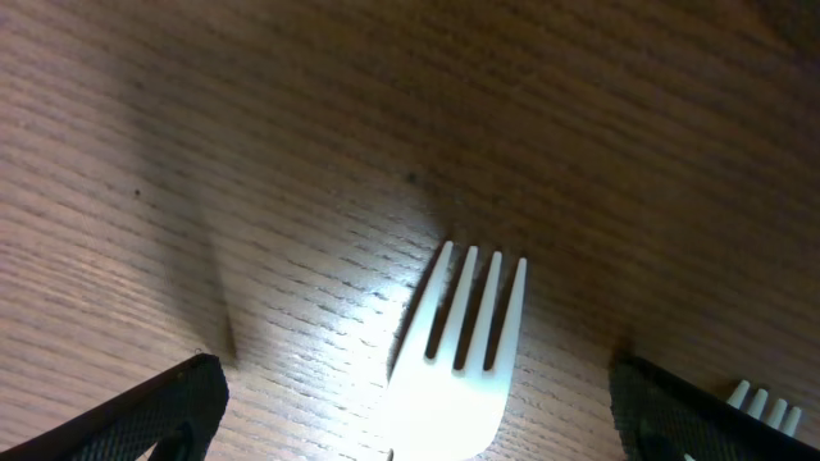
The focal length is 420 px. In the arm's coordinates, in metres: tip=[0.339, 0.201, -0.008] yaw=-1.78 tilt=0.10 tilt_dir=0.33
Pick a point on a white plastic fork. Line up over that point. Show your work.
White plastic fork: at (445, 404)
Spot straight below the gripper: (409, 374)
Error right in the image ≈ 0.008 m
Error up in the image ≈ -0.008 m
Image right, in the arm's axes = (cos(yaw), sin(yaw)) = (cos(-1.78), sin(-1.78)) = (-0.208, -0.978)
Image up, in the arm's axes = (-sin(yaw), cos(yaw)) = (0.978, -0.208)
Move = error right × image right + error up × image up = 0.008 × (-0.208, -0.978) + (-0.008) × (0.978, -0.208) = (-0.009, -0.006) m
Target = tip + move = (0.339, 0.201) + (-0.009, -0.006) = (0.330, 0.195) m
Distance to move = √((-0.009)² + (-0.006)²) = 0.011 m
Lined up before moving (within 0.02 m)? 0.011 < 0.02, so yes
